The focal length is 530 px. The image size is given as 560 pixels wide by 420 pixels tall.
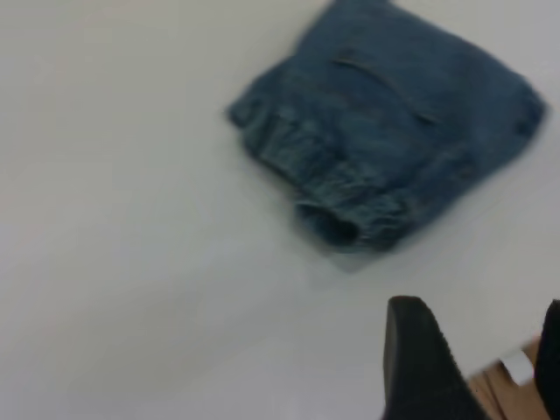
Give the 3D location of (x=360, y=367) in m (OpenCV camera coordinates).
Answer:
(0.057, 0.117, 0.415)

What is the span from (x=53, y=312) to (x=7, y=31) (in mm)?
330

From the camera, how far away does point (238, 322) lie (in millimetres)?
427

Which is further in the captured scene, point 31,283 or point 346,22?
point 346,22

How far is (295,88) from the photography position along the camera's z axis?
53.2 cm

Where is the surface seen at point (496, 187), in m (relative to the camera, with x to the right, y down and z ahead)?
(0.198, -0.028, 0.509)

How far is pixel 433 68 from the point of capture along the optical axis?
0.535 meters

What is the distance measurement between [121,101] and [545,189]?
0.417m

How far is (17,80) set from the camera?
0.537m

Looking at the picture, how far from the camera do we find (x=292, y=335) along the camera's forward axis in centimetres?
42.4

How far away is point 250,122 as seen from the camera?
0.513 metres

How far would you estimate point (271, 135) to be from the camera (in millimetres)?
506

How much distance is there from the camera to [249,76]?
0.558m

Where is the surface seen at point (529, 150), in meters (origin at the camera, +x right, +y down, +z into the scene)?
(0.240, -0.065, 0.534)

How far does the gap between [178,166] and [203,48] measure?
0.153 m

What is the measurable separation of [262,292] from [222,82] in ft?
0.765

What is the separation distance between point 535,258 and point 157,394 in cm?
33.6

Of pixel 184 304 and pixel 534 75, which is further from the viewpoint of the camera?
pixel 534 75

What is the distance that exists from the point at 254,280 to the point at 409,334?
0.346 metres

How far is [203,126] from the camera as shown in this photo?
521 mm
